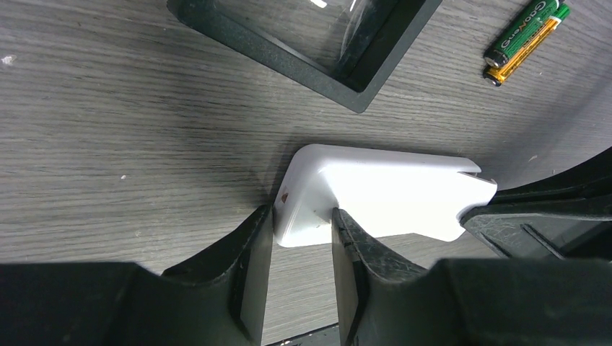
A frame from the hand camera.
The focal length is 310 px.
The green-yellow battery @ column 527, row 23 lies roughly 14 centimeters from the fingertips.
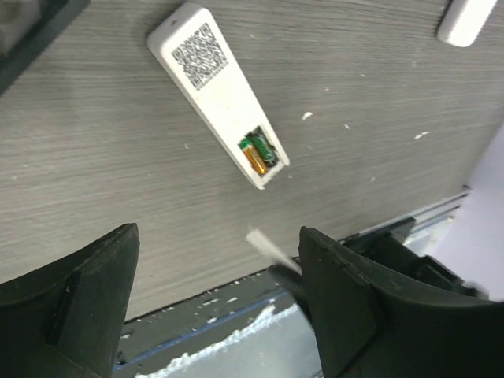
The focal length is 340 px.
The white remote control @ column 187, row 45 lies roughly 10 centimeters from the fingertips.
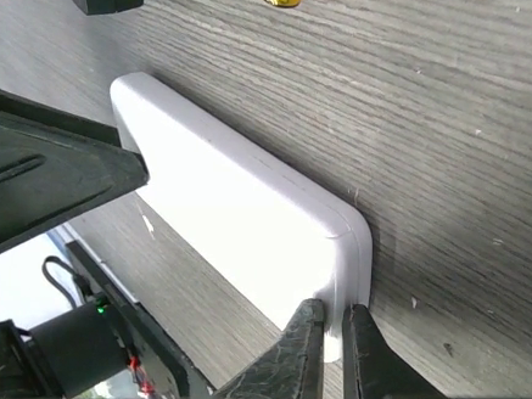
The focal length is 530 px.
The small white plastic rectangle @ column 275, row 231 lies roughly 3 centimeters from the fingertips.
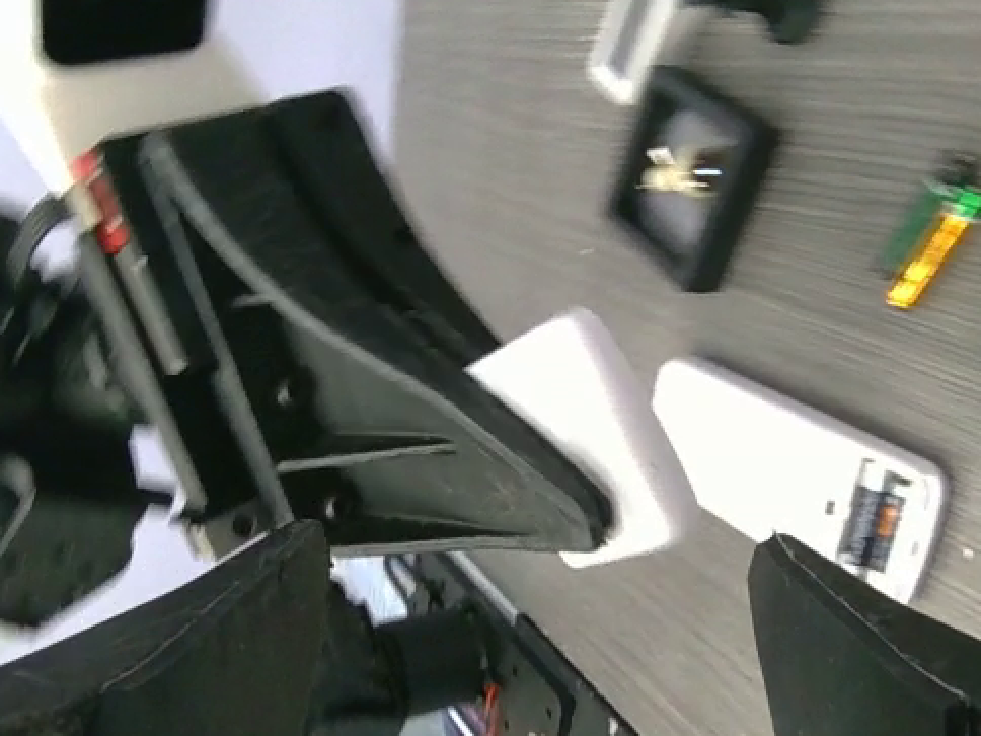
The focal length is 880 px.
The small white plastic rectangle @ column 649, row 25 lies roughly 28 centimeters from the fingertips.
